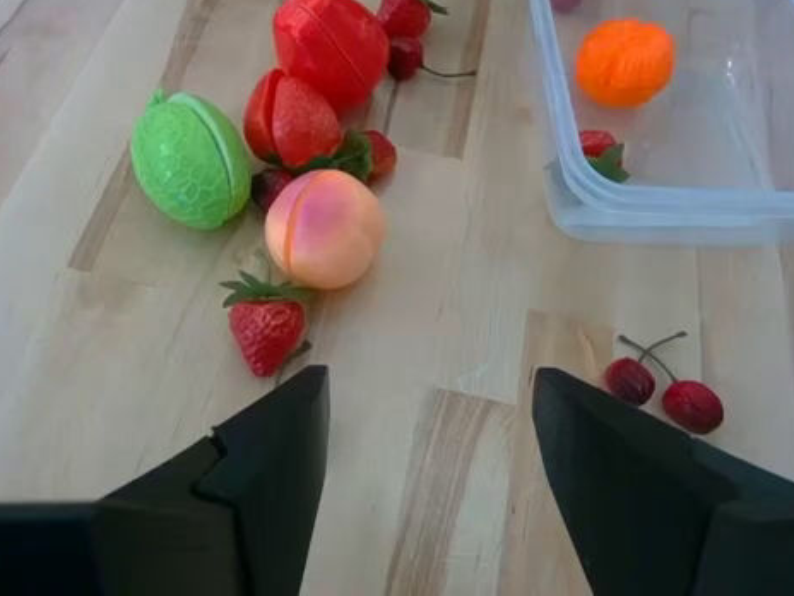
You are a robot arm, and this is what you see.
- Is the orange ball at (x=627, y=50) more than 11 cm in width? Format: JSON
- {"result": false}
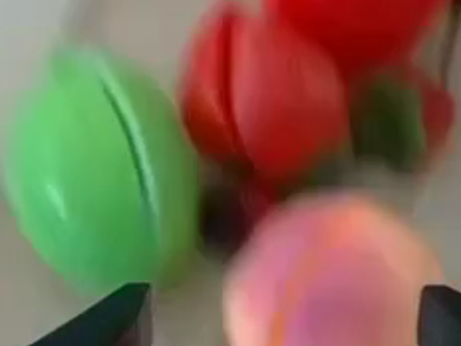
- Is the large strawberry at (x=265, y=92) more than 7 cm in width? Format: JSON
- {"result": false}
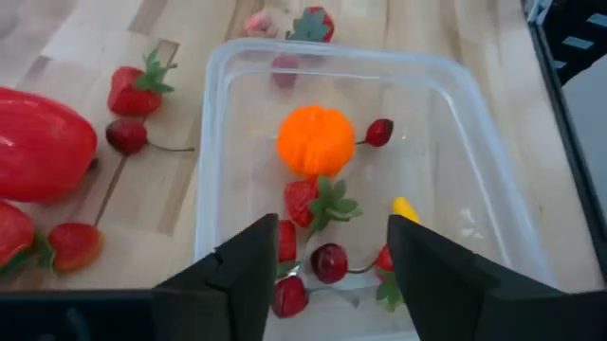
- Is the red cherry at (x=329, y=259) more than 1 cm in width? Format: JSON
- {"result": true}
